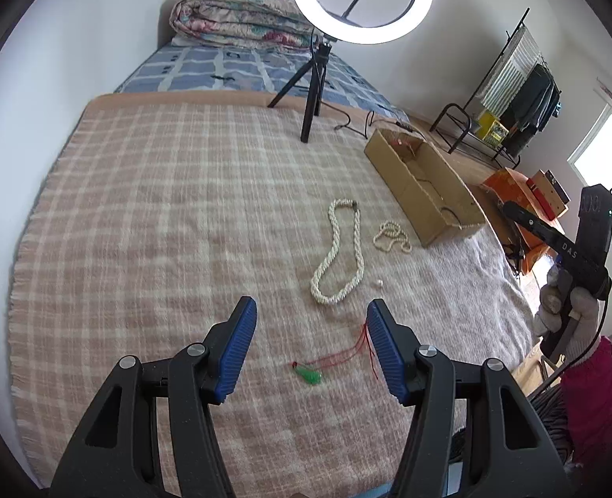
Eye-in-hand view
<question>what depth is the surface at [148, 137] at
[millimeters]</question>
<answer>around 312 mm</answer>
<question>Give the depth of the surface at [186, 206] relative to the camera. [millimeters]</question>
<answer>around 273 mm</answer>
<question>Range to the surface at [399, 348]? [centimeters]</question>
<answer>around 7.6 cm</answer>
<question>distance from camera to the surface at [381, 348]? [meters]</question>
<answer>around 0.087 m</answer>
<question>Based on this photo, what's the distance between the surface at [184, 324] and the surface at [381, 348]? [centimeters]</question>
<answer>around 19.1 cm</answer>
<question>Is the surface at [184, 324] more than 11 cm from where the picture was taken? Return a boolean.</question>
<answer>true</answer>
